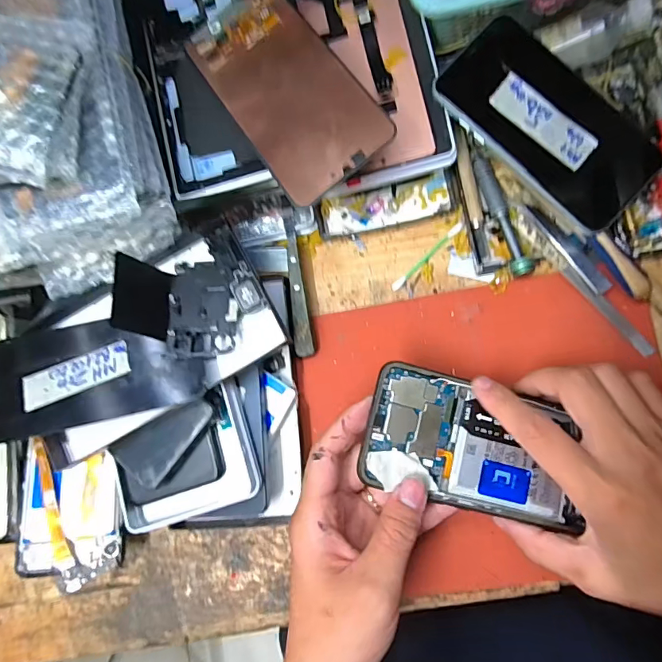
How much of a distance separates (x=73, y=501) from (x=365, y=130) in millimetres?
327

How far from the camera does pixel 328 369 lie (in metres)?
0.341

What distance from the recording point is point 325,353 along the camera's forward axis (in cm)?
34.3

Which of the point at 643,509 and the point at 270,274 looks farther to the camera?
the point at 270,274

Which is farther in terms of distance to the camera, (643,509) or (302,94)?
(302,94)

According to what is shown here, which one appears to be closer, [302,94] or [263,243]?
[302,94]

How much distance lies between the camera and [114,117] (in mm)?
254

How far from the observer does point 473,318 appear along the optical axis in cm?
32.6

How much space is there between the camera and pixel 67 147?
24.0 cm

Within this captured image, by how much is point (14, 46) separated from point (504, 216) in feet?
0.971

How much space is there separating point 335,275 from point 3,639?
0.379m

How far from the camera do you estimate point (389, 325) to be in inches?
13.25

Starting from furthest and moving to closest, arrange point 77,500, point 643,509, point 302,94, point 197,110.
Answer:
point 77,500
point 197,110
point 302,94
point 643,509

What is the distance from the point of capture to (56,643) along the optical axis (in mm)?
367

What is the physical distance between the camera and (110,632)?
0.358 meters

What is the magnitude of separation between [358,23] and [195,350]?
0.254m

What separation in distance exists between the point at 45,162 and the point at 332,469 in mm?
224

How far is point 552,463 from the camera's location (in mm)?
240

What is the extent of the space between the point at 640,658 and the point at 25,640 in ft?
1.425

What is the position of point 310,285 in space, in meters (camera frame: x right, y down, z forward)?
(-0.015, -0.036, 0.356)

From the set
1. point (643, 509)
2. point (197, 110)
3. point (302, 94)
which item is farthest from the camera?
point (197, 110)

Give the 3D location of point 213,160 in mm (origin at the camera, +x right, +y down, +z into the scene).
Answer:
(-75, -111, 296)

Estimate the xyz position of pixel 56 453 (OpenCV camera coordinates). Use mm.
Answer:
(-187, 84, 327)
